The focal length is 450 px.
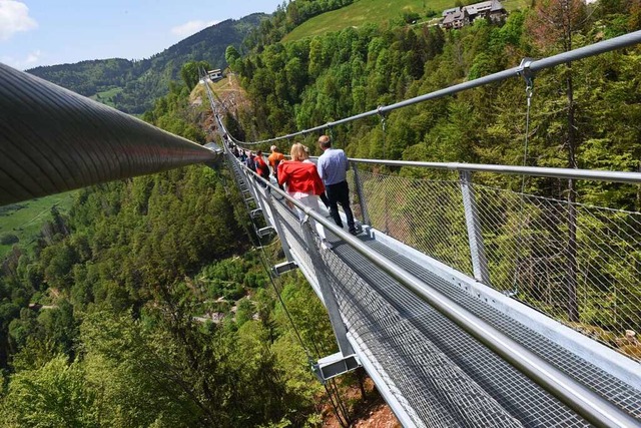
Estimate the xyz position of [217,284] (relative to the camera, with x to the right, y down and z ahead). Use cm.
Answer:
(-1746, 1192, 7650)

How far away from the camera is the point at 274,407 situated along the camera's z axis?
2091cm

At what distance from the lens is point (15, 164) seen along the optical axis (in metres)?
0.48

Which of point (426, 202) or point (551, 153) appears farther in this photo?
point (551, 153)

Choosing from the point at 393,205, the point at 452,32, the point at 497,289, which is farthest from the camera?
the point at 452,32

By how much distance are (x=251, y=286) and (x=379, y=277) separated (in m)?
71.8

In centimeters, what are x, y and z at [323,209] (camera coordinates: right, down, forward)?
(4, -7, 799)

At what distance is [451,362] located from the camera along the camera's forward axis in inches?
116

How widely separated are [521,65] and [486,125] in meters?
22.9

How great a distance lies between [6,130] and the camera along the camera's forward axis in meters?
0.48

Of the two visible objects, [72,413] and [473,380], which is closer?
[473,380]

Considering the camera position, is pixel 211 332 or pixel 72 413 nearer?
pixel 72 413

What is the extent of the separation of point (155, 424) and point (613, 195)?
51.0ft

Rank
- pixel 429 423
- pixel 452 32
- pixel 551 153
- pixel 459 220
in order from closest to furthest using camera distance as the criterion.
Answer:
1. pixel 429 423
2. pixel 459 220
3. pixel 551 153
4. pixel 452 32

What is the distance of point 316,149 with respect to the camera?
7188 cm

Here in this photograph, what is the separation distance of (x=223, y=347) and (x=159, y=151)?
75.4 ft

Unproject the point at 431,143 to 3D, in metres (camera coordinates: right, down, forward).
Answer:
(9.38, -5.94, 38.12)

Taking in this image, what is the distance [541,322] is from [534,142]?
15.9m

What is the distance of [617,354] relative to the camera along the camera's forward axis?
8.63 feet

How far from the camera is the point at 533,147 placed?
16.1m

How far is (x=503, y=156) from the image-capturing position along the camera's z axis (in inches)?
766

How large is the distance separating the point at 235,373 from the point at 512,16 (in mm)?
57556

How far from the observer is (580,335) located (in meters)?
2.91
